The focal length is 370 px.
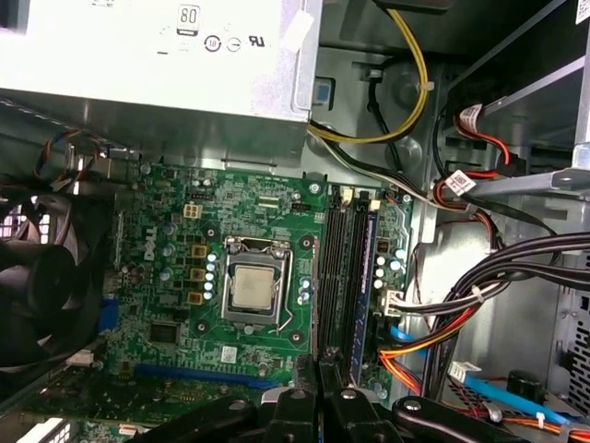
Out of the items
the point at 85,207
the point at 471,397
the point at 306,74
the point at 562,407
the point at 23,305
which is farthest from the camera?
the point at 562,407

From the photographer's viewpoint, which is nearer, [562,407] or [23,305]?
[23,305]

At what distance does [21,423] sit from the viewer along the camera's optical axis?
220 millimetres

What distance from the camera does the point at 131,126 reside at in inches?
7.63

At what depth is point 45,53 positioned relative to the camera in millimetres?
141

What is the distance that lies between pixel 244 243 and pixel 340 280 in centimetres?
8.0

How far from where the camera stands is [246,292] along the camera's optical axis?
0.28 metres

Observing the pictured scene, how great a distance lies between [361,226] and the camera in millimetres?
282

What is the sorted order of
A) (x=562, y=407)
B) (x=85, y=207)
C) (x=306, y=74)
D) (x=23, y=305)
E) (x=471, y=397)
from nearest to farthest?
(x=306, y=74) < (x=23, y=305) < (x=85, y=207) < (x=471, y=397) < (x=562, y=407)

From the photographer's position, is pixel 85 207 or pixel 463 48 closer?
pixel 85 207

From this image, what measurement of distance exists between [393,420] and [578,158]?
4.89 inches

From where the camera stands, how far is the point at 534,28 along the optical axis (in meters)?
0.19

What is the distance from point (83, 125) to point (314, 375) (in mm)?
179

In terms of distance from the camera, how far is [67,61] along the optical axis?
0.14 meters

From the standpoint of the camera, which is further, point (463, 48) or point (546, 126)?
point (463, 48)

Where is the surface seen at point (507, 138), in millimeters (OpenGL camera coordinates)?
(162, 66, -274)

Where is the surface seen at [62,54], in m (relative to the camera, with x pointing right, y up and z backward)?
(-0.090, 0.067, -0.141)

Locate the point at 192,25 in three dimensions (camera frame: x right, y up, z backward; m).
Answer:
(-0.040, 0.078, -0.141)

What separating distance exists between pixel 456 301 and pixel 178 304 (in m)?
0.20

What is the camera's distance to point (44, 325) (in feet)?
0.62

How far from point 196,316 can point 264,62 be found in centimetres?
20.9

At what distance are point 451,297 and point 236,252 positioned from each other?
6.23 inches

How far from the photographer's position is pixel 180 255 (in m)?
0.29
